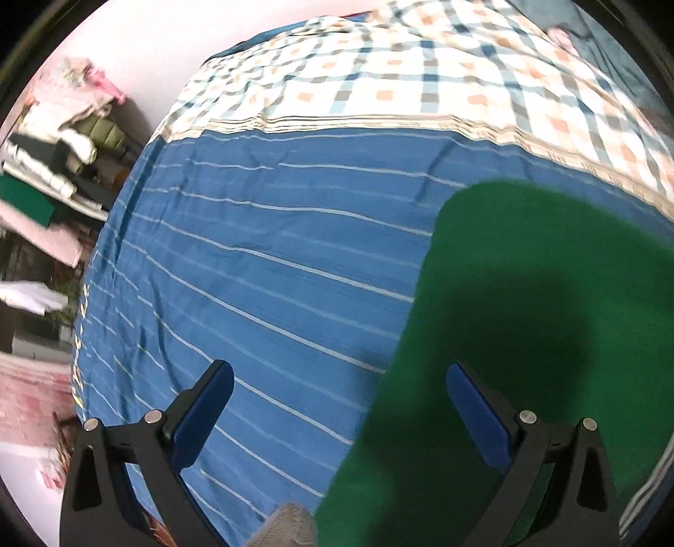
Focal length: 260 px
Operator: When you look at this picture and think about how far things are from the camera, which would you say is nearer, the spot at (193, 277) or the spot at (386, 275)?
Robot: The spot at (386, 275)
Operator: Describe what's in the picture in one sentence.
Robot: Two dark gripper fingers with blue pads hover over a bed-like surface with a blue striped sheet, a checked cloth along the top and a dark green piece of fabric on the right, with a pile of clothes off to the left.
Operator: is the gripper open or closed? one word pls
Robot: Open
